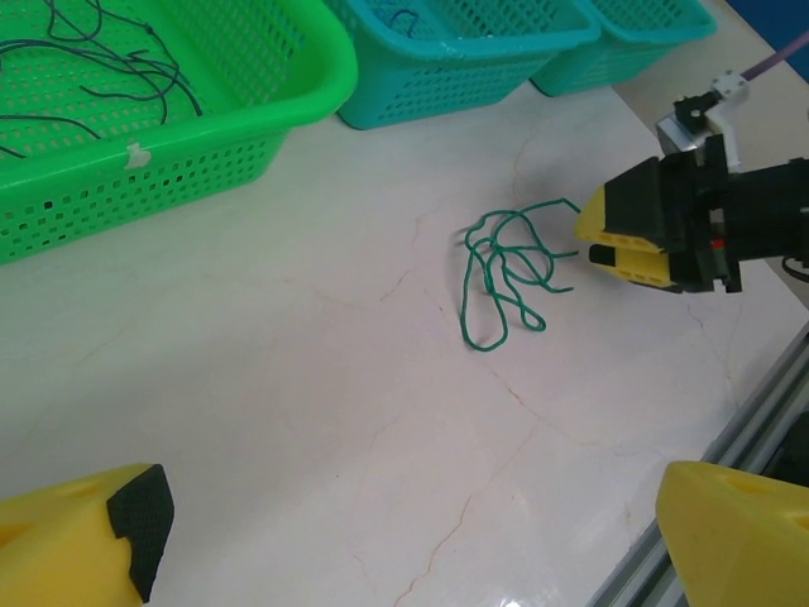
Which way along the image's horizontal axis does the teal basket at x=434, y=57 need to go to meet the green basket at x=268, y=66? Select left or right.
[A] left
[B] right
A
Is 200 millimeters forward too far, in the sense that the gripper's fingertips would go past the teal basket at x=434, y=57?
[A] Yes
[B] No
B
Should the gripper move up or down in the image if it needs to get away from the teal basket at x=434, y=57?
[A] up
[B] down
B
